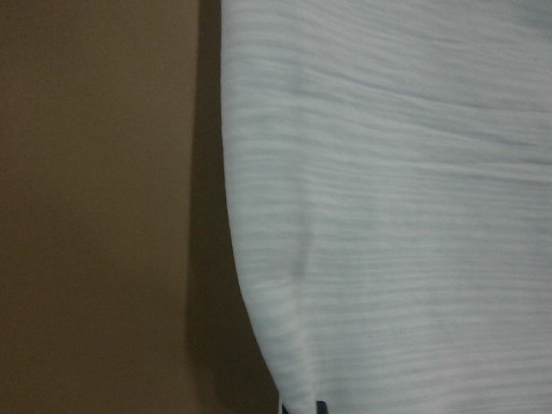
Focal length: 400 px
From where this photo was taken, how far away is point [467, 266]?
18.3 cm.
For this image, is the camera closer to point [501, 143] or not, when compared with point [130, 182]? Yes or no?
No.
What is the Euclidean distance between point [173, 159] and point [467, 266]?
13.8 cm.
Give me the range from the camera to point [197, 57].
15.8 cm.
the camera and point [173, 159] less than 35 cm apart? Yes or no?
Yes.
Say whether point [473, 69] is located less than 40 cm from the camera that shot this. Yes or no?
Yes.
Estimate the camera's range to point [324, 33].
16.0 cm.
